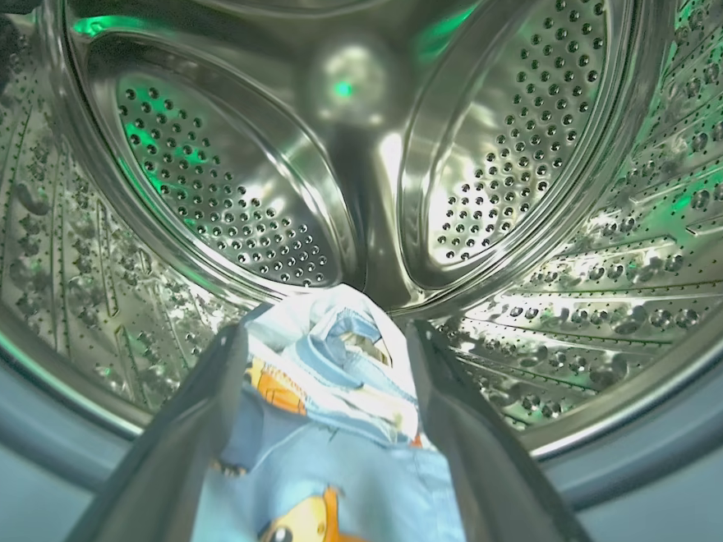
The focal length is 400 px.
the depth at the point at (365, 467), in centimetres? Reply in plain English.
Approximately 13.9 cm.
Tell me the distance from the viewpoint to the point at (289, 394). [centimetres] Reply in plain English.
Depth: 16.5 cm.
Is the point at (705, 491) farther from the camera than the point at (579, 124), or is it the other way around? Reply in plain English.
The point at (579, 124) is further.
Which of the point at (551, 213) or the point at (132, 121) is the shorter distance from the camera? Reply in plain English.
The point at (132, 121) is closer.
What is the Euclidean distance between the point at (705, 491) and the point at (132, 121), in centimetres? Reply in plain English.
Approximately 42.3 cm.
